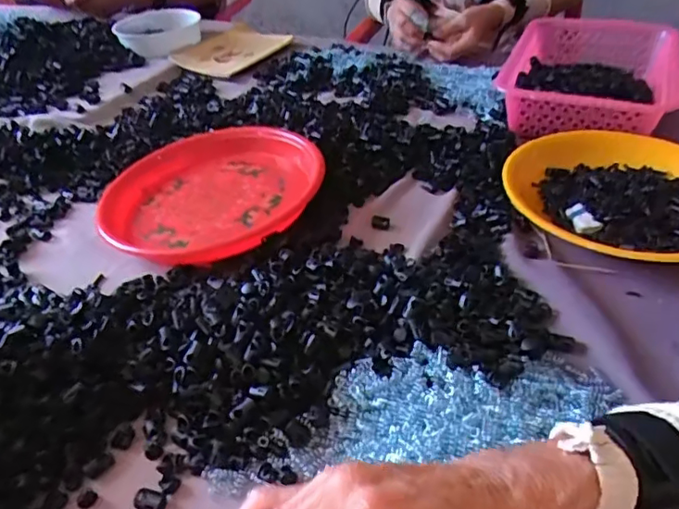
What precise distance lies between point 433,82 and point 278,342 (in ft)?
2.01

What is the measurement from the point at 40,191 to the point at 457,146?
20.92 inches

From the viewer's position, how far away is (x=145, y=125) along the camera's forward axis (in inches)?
31.24

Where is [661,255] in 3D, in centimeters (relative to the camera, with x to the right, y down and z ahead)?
(29.0, 0.1, 50.4)

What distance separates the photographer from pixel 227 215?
62.5 centimetres

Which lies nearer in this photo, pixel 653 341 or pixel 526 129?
pixel 653 341

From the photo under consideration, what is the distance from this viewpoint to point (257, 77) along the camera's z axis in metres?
0.97

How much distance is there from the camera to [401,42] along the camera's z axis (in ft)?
3.27

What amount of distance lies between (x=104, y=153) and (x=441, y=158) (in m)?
0.45

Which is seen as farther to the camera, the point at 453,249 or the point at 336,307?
the point at 453,249

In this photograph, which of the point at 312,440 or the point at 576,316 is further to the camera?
the point at 576,316

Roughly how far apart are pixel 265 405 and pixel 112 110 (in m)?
0.66

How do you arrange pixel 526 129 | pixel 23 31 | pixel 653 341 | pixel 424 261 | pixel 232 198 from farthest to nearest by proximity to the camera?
1. pixel 23 31
2. pixel 526 129
3. pixel 232 198
4. pixel 424 261
5. pixel 653 341

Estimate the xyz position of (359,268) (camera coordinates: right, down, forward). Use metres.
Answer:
(0.019, 0.013, 0.523)

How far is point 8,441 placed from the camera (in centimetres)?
38.9

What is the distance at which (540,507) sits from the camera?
0.21 metres

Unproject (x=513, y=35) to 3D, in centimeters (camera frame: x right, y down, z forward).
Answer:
(32.2, -40.5, 103.6)

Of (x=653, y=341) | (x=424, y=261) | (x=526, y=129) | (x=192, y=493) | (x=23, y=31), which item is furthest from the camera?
(x=23, y=31)

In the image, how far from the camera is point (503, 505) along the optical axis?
0.21m

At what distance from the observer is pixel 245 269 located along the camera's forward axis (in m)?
0.55

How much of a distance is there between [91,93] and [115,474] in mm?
709

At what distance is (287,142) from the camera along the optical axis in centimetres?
69.7

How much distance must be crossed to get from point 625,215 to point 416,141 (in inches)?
10.31
